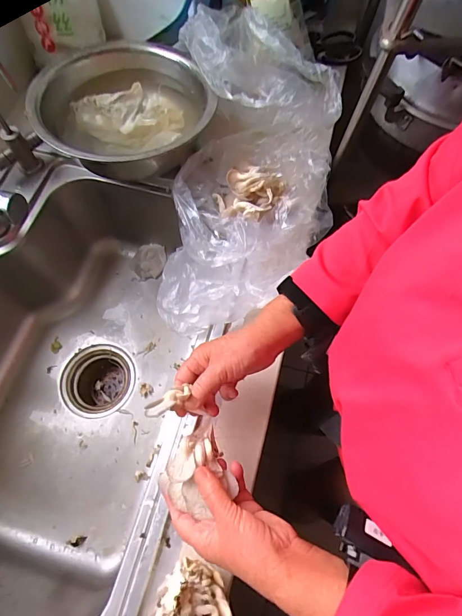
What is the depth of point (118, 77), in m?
0.518
